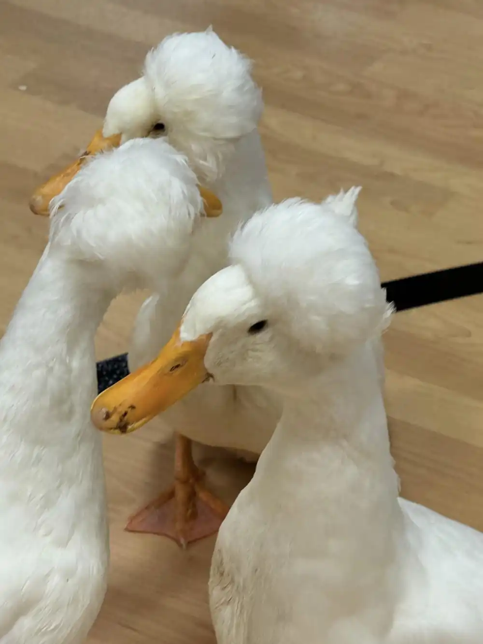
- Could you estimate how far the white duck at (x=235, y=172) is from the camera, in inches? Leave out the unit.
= 36.4
